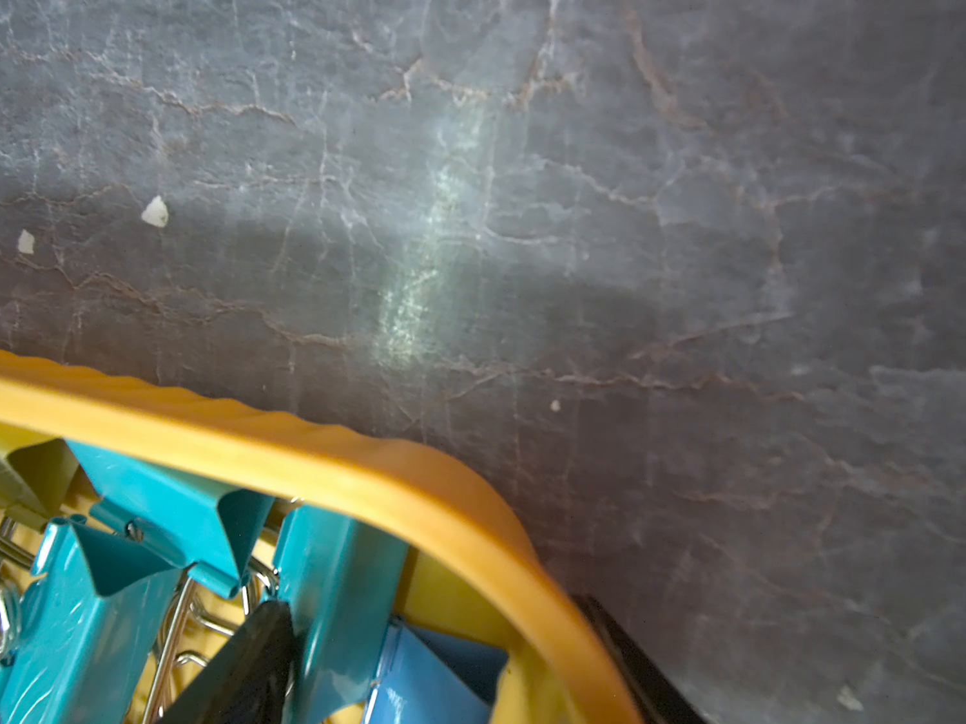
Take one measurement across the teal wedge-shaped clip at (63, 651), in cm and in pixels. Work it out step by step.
Real size ~ 3.1 cm
Endpoints: (20, 633), (137, 682)
Apparent size = sqrt((137 - 20)**2 + (682 - 633)**2) = 127 px
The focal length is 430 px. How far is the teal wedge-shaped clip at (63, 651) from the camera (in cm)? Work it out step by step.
Distance from the camera = focal length * real size / apparent size = 430 * 3.1 / 127 = 10.5 cm
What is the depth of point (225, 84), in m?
0.125
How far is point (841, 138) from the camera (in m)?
0.099
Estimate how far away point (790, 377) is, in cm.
10.4
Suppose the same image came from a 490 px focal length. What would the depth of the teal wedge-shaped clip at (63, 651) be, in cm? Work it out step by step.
Distance from the camera = focal length * real size / apparent size = 490 * 3.1 / 127 = 12.0 cm
